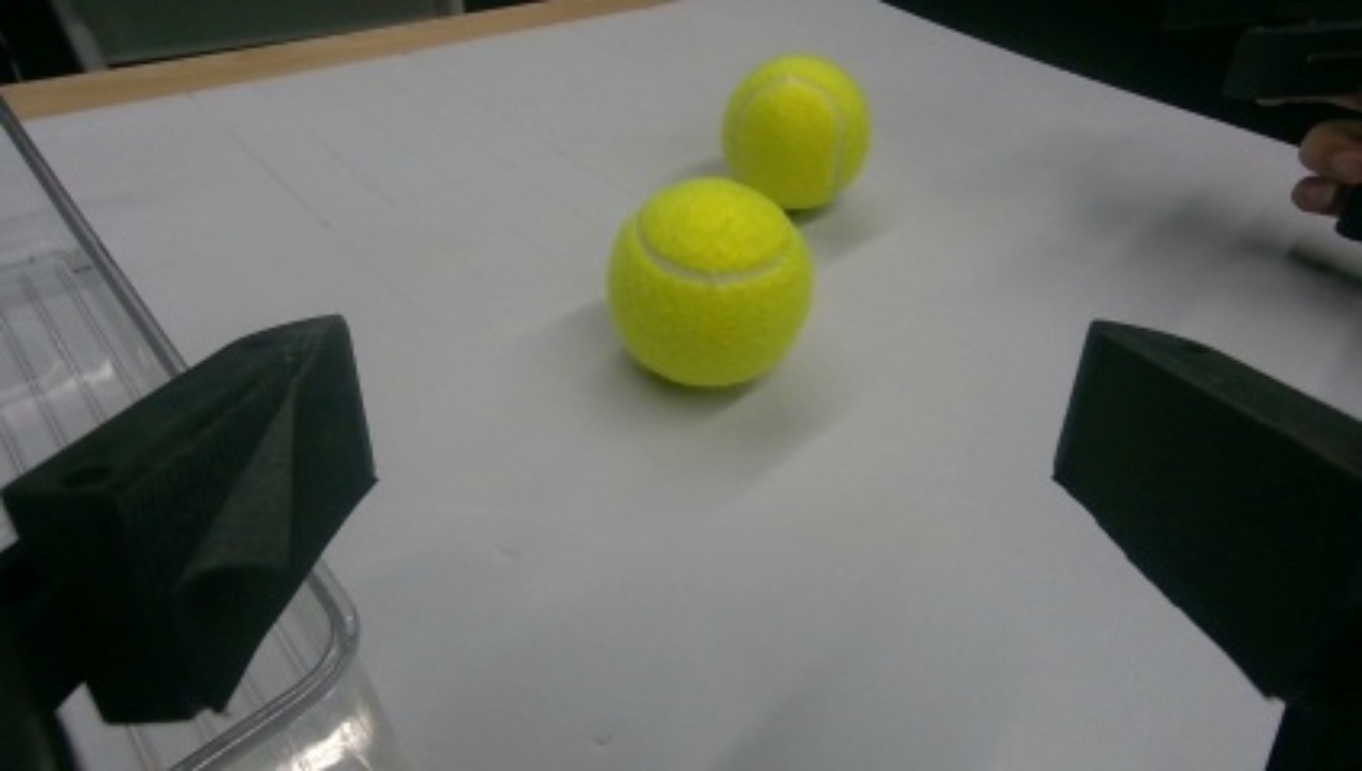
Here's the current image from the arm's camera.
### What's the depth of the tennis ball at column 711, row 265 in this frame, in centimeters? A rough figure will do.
Approx. 20 centimeters

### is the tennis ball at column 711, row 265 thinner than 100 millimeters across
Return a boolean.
True

